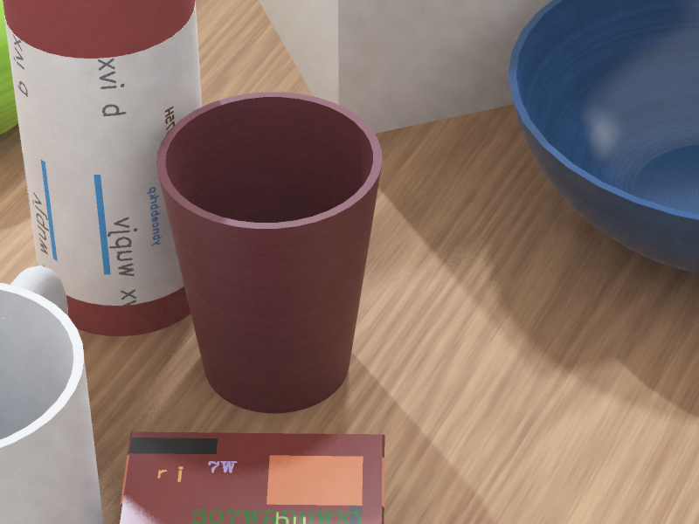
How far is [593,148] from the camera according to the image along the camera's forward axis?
818 mm

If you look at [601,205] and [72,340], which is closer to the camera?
[72,340]

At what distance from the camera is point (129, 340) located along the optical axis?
75.0 cm

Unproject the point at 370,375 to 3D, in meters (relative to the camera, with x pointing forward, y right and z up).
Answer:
(0.735, 0.007, -0.041)

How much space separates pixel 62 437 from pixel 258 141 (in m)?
0.151

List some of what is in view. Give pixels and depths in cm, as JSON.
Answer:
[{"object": "mug", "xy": [29, 386], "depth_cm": 66.9}]

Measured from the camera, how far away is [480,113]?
33.67 inches

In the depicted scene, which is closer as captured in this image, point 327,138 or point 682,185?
point 327,138

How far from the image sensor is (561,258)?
784mm

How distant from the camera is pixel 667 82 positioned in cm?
84.2

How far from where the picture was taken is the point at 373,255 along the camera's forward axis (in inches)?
30.94

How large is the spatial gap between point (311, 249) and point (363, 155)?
0.048m

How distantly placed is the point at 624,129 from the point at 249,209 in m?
0.181

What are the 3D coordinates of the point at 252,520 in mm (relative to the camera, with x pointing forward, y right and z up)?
(647, -31, -81)

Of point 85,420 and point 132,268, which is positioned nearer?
point 85,420

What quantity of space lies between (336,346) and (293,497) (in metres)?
0.073

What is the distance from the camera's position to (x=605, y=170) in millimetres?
815

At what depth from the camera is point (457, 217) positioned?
2.635ft
